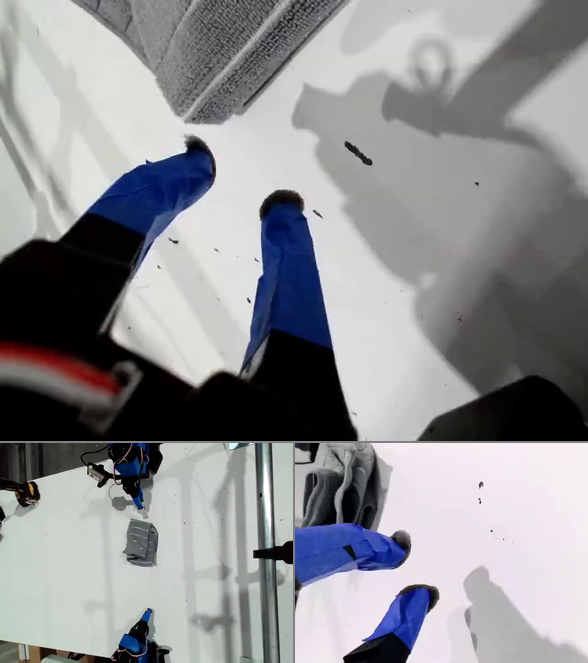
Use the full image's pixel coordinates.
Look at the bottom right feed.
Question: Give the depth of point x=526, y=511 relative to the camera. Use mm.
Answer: About 129 millimeters.

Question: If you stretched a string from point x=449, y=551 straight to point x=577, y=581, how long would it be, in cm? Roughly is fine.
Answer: About 8 centimeters.

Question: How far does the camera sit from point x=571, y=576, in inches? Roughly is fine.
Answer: About 4 inches.

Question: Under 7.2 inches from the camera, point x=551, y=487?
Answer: Yes.

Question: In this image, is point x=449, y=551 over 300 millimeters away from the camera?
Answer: No.

